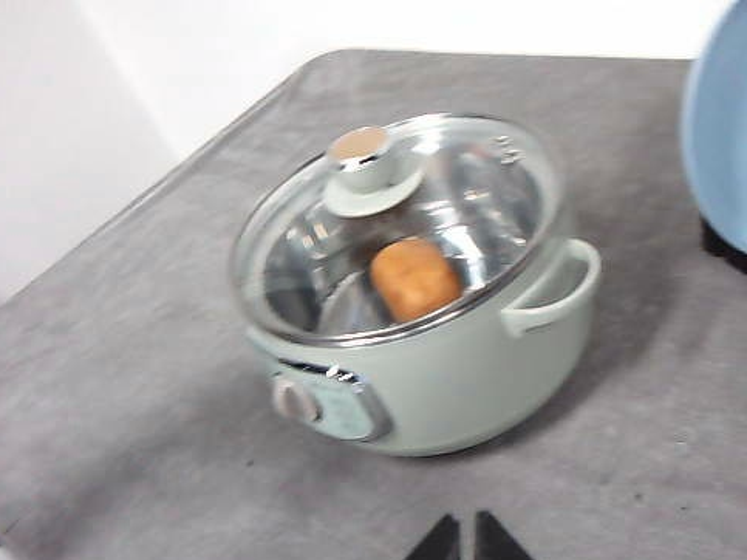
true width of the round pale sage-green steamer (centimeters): 21.4
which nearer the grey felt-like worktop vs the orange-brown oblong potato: grey felt-like worktop
